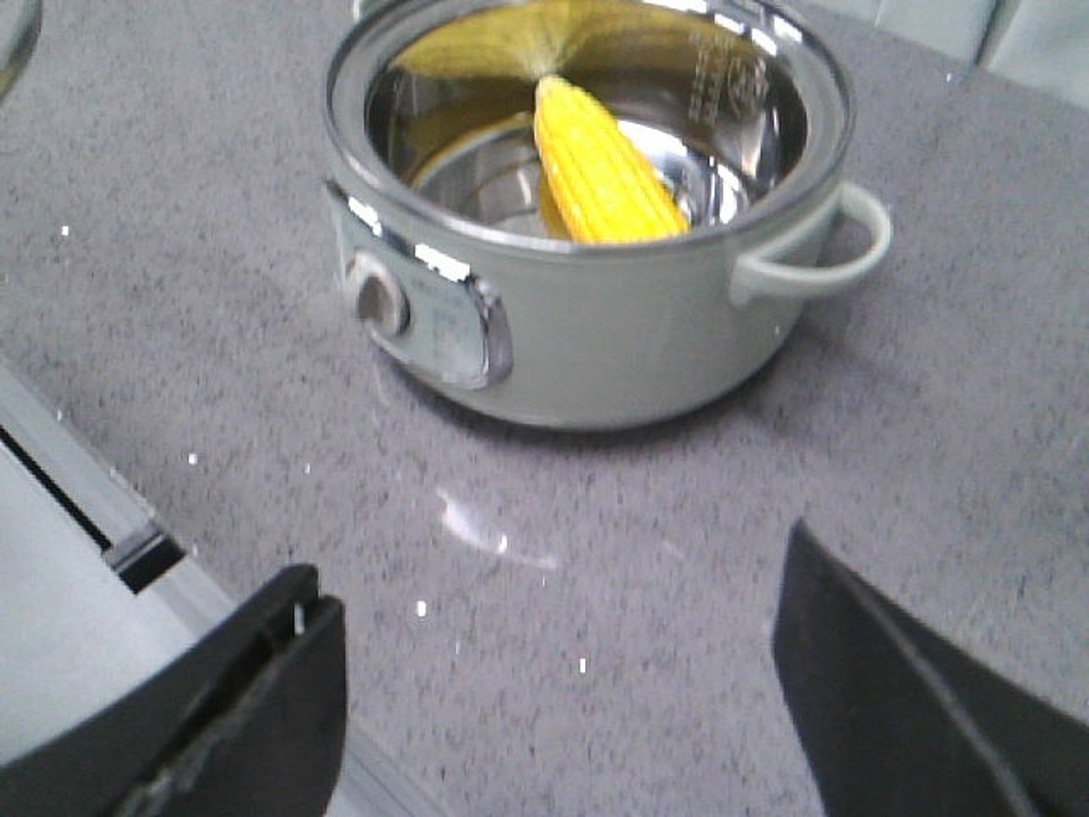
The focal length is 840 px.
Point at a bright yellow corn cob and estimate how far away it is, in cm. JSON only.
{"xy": [610, 196], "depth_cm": 39.4}
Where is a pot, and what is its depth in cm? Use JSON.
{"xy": [535, 327], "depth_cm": 33.8}
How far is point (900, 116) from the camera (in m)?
0.597
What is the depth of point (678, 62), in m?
0.460
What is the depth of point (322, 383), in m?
0.441
